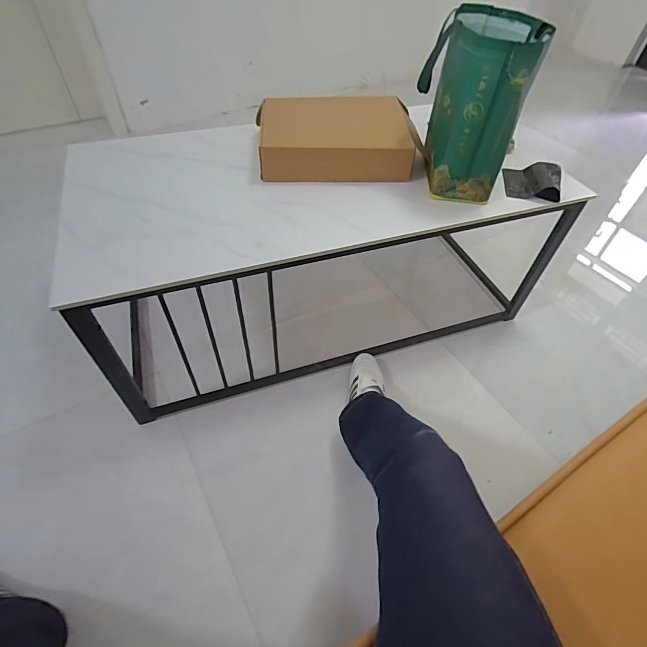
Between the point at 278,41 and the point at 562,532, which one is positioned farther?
the point at 278,41

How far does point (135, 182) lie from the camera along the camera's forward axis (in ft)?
3.099

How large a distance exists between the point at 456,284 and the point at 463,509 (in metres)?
0.902

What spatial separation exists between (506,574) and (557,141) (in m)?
2.417

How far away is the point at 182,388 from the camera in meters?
1.043

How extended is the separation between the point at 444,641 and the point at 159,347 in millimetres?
946

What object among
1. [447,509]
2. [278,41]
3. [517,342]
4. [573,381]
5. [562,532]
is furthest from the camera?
[278,41]

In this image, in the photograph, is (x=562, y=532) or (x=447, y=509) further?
(x=562, y=532)

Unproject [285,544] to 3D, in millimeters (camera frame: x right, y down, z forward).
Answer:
(-84, 482, 847)

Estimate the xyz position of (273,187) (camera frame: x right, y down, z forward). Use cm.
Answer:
(-11.5, -30.9, 88.4)

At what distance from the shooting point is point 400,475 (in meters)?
0.522

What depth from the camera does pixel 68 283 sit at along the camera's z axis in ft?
2.225

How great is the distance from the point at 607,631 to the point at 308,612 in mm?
514

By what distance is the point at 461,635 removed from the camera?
1.253 feet

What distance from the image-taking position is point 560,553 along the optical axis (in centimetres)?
53.0

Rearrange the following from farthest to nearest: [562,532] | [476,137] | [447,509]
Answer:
[476,137] > [562,532] > [447,509]

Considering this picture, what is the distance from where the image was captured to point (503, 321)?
4.091 feet

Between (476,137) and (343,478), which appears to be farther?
(343,478)

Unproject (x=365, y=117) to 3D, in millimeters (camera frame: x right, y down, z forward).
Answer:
(100, -496, 933)

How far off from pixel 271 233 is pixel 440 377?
642 mm

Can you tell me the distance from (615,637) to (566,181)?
88.0 cm

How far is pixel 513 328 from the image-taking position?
124.4cm

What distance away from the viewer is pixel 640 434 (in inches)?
25.19
